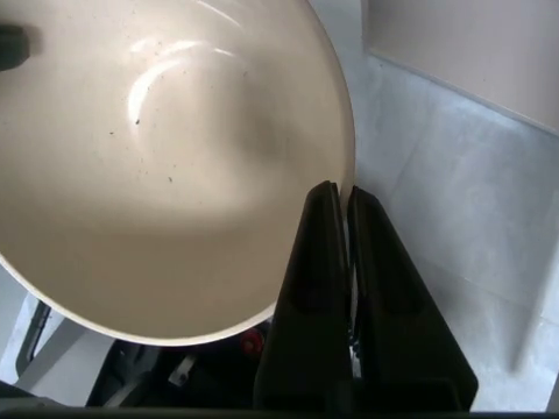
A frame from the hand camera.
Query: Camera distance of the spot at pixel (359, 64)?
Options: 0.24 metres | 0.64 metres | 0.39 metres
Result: 0.64 metres
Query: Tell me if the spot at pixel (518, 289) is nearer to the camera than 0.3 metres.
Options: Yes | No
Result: No
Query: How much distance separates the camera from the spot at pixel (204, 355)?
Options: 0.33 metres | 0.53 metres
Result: 0.53 metres
